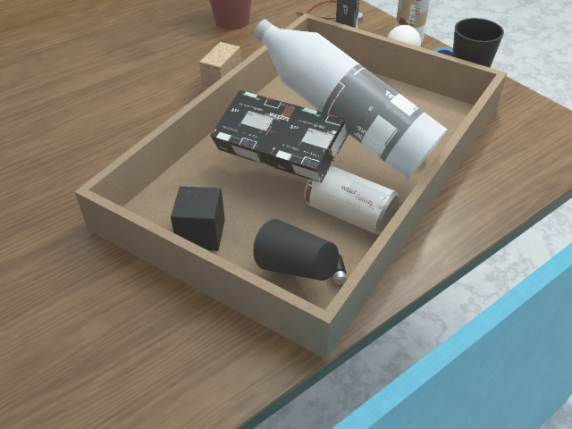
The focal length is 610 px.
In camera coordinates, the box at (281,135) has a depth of 86.7cm.
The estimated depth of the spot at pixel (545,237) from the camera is 183.2cm.
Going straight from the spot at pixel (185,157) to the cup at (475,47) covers 52.8cm.
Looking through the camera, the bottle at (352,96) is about 83.8cm away.
